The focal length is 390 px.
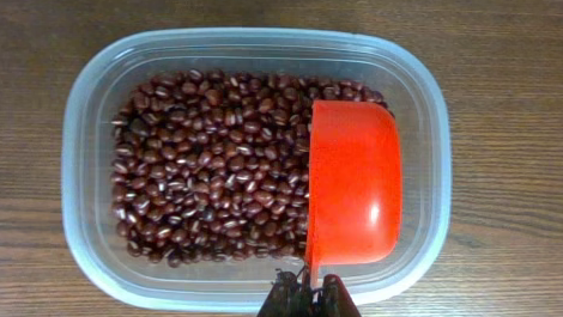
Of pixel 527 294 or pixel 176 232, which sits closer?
pixel 176 232

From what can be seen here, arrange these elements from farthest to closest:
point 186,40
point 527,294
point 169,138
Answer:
point 527,294 > point 169,138 > point 186,40

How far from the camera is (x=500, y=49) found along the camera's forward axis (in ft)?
0.780

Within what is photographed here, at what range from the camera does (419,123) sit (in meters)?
0.173

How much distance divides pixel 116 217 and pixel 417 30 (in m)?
0.201

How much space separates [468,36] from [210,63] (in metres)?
0.167

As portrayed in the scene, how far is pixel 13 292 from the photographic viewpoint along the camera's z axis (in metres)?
0.238

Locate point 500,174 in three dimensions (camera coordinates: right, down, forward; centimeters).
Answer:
(13.9, 1.0, 23.6)

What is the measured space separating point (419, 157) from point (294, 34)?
79 millimetres

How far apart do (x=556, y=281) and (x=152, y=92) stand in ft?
0.865

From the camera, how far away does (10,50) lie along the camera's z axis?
0.241 metres

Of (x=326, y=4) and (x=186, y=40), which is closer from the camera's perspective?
(x=186, y=40)

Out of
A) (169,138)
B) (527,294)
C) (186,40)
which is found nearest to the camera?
(186,40)

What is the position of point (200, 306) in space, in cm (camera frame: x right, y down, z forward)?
(-3.3, 6.2, 16.7)

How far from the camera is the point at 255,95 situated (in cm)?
18.7

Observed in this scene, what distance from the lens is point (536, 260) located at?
234mm

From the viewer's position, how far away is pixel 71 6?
242 millimetres

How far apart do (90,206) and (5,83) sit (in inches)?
5.00

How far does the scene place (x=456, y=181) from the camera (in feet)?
0.773

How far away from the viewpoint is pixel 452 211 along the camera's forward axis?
0.773ft

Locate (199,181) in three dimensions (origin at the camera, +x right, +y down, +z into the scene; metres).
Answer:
(-0.038, 0.011, 0.188)

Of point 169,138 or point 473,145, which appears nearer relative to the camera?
point 169,138

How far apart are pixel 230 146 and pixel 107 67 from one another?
0.061m
